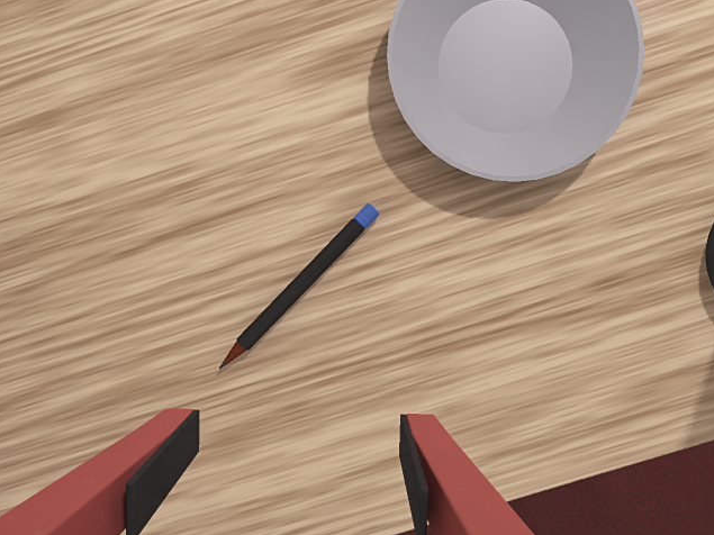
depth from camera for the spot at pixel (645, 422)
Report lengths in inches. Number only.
11.7
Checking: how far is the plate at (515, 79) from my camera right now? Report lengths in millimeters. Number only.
288
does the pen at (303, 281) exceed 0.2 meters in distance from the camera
Yes
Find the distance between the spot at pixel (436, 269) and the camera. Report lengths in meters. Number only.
0.296
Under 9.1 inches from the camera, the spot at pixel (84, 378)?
No
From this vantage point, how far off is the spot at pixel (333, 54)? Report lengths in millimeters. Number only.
294
